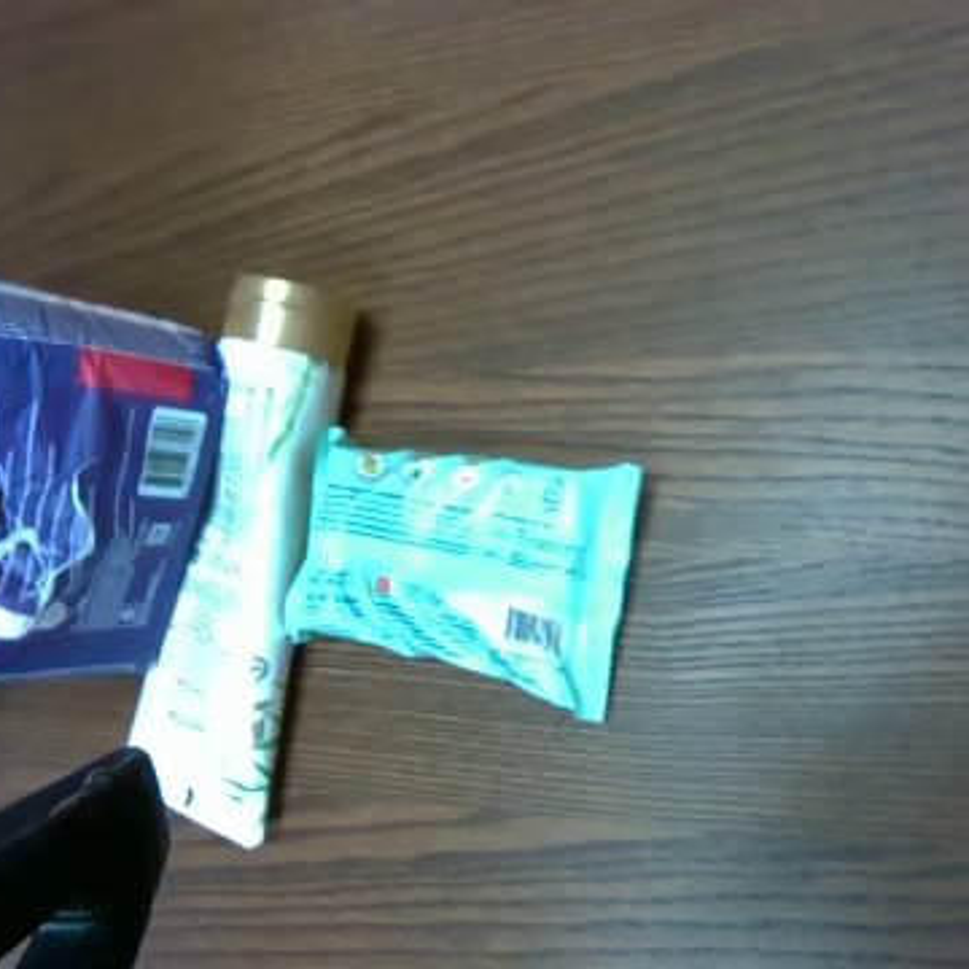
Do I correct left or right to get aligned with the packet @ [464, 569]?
left
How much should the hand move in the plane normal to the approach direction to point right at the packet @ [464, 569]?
left: 41 mm / down: 84 mm
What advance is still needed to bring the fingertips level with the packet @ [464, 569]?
193 mm
